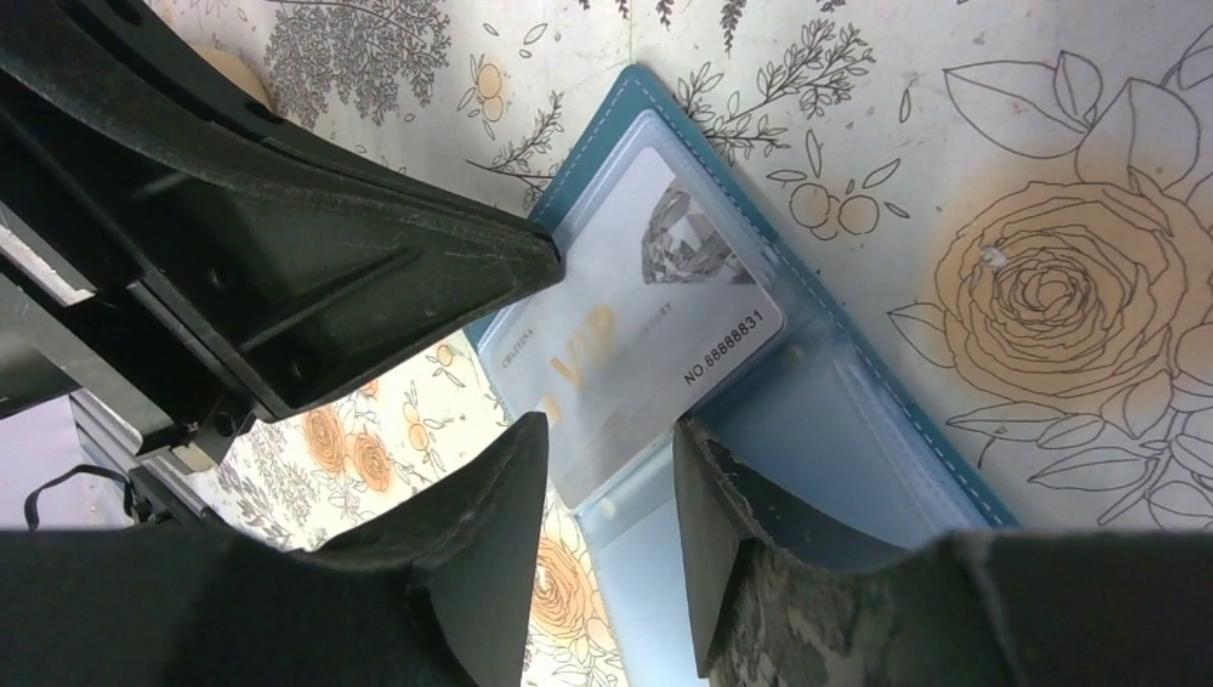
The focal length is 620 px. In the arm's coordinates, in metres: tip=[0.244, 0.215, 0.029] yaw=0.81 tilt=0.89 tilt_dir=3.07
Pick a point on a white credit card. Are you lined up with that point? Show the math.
White credit card: at (621, 344)
Spot straight below the gripper: (631, 417)
Error right in the picture ≈ -0.004 m
Error up in the picture ≈ 0.018 m
Picture right, in the arm's axes = (cos(yaw), sin(yaw)) = (cos(0.81), sin(0.81)) = (0.689, 0.724)
Picture up, in the arm's axes = (-sin(yaw), cos(yaw)) = (-0.724, 0.689)
Move = error right × picture right + error up × picture up = -0.004 × (0.689, 0.724) + 0.018 × (-0.724, 0.689) = (-0.016, 0.010) m
New position = tip + move = (0.244, 0.215) + (-0.016, 0.010) = (0.228, 0.225) m
Distance to move = √((-0.016)² + 0.010²) = 0.019 m
Lined up (within 0.02 m)? 0.019 < 0.02, so yes
